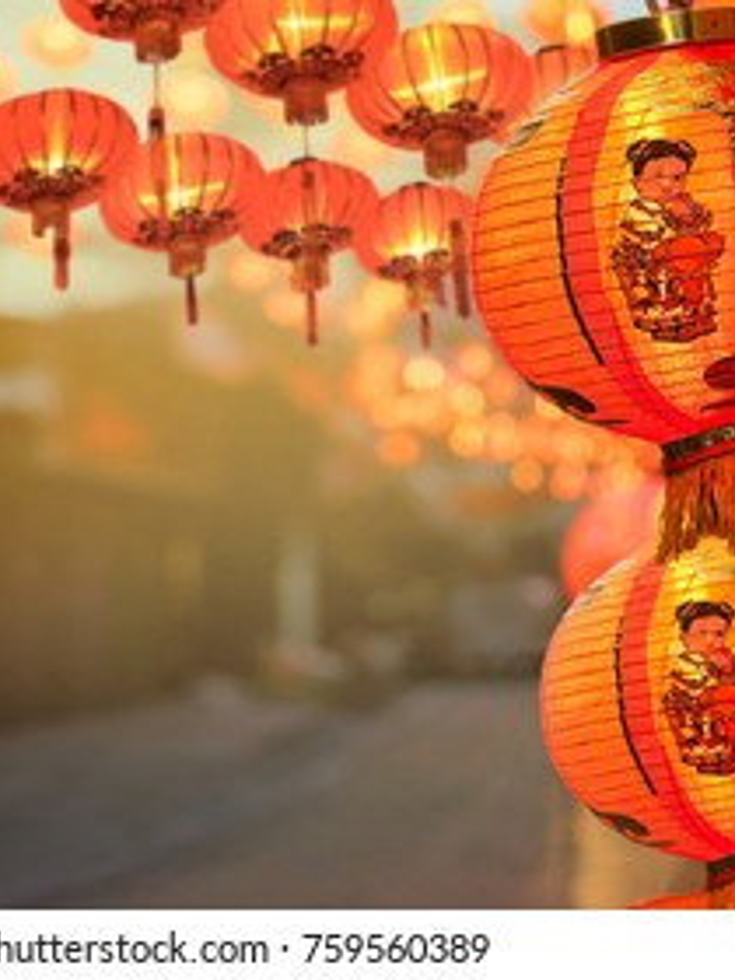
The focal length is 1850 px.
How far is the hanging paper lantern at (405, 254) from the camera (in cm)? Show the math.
Endpoints: (423, 180), (423, 349)
Actual size ≈ 38.4 cm
Size in pixels = 349 - 180 = 169 px
Distance from the camera = focal length · actual size / size in pixels = 1850 · 38.4 / 169 = 420.4 cm
